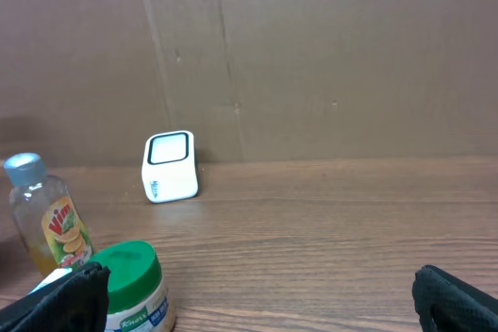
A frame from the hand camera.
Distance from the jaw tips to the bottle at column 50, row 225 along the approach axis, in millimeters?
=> About 195mm, forward only.
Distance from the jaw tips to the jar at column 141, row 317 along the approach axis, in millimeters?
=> About 110mm, forward only.
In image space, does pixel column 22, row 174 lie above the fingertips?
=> Yes.
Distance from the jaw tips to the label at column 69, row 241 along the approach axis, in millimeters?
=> About 201mm, forward only.
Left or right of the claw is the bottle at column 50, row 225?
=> Left, I think.
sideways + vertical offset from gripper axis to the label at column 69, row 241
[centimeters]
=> Go 22.4cm left and 14.4cm down.
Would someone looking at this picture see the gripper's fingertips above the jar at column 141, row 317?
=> Yes.
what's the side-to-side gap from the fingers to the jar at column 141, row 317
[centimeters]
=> I'd say 11.0cm left.
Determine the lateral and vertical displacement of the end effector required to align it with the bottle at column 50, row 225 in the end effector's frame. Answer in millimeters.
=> You'd move 234mm left and 119mm down.
